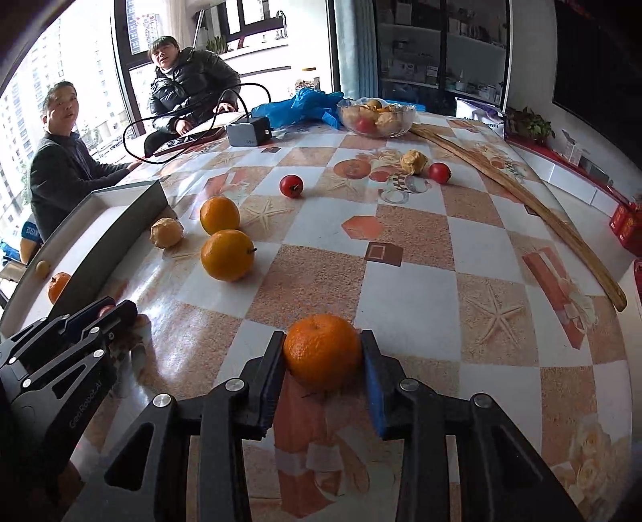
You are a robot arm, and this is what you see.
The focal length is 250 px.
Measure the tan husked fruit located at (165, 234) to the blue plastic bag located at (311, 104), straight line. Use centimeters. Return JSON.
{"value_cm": 34.7}
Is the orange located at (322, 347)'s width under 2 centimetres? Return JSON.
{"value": false}
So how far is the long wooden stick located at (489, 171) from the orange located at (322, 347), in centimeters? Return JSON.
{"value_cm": 29.8}
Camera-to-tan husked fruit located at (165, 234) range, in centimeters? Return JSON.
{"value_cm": 17.9}
